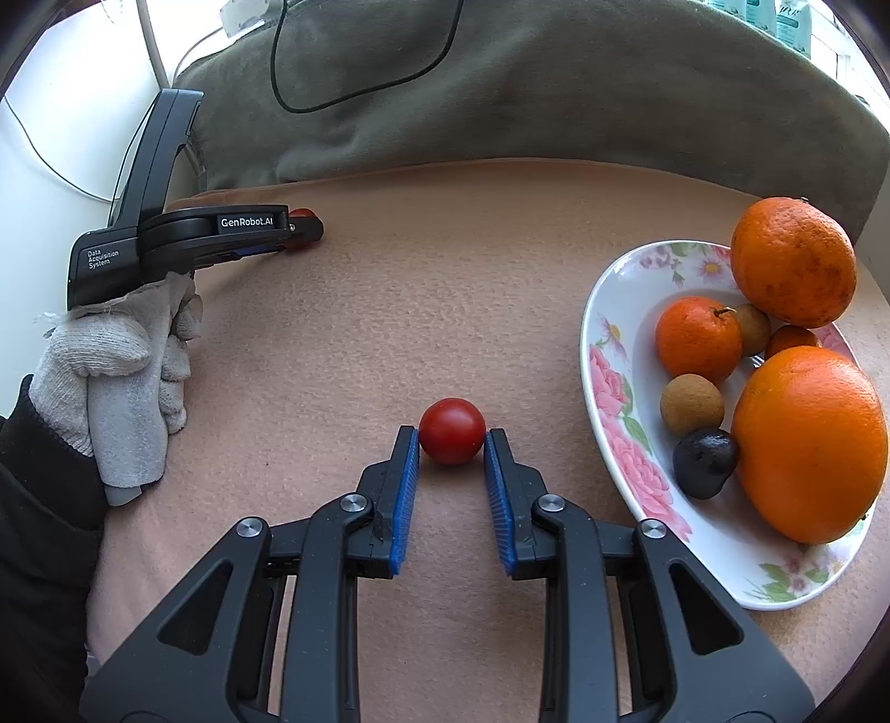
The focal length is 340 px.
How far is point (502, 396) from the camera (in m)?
0.141
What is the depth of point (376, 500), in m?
0.081
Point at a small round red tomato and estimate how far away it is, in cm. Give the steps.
Pixel: (452, 425)
Edge pixels: (418, 431), (485, 431)
Span in the image = 485 - 418 = 67 px
Actual span ≈ 2.4 cm
Distance = focal length · actual span / span in the image = 340 · 2.4 / 67 = 12.2 cm
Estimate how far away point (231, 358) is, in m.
0.177
